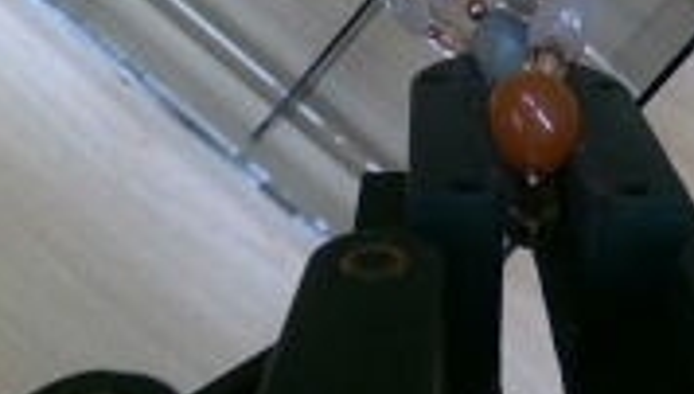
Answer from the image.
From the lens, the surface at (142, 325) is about 0.25 m away.
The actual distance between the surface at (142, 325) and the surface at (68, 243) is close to 0.03 m.
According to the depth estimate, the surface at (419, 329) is 0.07 m from the camera.
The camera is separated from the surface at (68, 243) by 0.25 m.
